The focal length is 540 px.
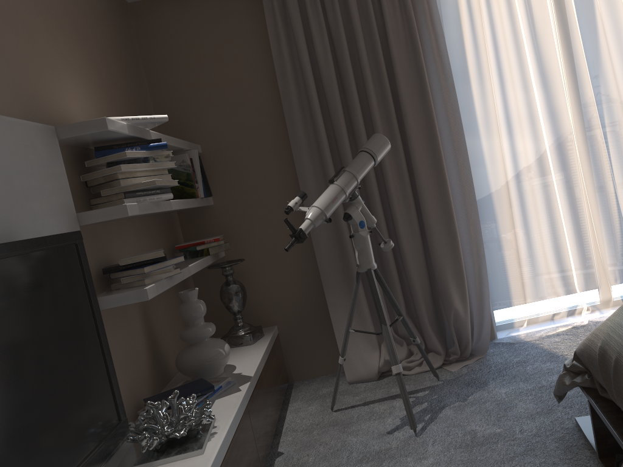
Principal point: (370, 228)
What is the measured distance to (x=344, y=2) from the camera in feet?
10.6

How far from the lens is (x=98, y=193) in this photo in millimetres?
2247

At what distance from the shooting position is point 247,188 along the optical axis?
3.33 m

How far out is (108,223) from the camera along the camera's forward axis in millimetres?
2344

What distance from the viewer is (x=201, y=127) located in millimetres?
3292

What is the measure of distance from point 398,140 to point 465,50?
709 mm

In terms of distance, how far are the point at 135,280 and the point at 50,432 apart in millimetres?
850

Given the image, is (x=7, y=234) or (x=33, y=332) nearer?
(x=33, y=332)

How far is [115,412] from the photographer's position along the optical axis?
1.70m

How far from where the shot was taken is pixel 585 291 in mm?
3478

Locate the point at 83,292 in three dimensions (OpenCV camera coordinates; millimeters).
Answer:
(-887, 200, 1656)

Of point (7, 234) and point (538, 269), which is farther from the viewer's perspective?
point (538, 269)

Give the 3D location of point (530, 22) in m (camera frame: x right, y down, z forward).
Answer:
(0.99, -1.27, 3.32)

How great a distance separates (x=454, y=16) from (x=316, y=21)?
2.75 feet

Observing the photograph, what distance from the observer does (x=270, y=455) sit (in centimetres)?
251

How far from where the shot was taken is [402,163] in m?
3.21

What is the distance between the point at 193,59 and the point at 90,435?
7.82 ft

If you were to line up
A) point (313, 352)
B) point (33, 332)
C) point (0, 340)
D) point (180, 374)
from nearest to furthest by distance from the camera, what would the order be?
point (0, 340), point (33, 332), point (180, 374), point (313, 352)

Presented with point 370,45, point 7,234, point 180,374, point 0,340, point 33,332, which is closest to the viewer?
point 0,340

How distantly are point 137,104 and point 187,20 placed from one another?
2.10 feet

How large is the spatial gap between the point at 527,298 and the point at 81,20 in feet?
9.62

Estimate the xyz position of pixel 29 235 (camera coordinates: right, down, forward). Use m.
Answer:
(-1.07, 0.02, 1.67)
